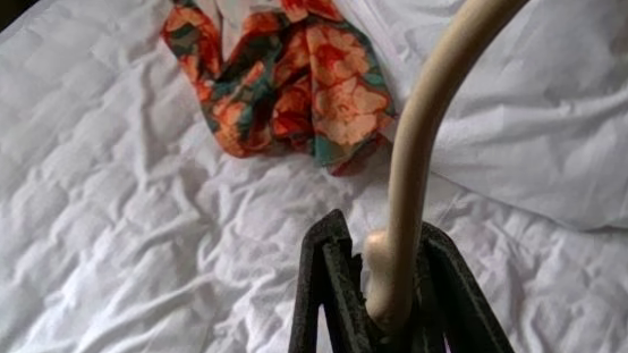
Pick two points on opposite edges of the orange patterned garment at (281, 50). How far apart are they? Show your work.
True size ≈ 22.5 cm
Opposite edges: (202, 110), (336, 10)
Apparent size = √((336 - 202)² + (110 - 10)²) = 167 px
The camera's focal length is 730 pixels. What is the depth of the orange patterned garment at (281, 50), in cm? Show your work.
Distance = focal length × true size / apparent size = 730 × 22.5 / 167 = 98.4 cm
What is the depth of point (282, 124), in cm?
93.7
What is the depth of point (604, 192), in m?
0.903
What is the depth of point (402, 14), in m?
0.923
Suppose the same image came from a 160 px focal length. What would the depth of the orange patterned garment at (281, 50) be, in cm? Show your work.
Distance = focal length × true size / apparent size = 160 × 22.5 / 167 = 21.6 cm
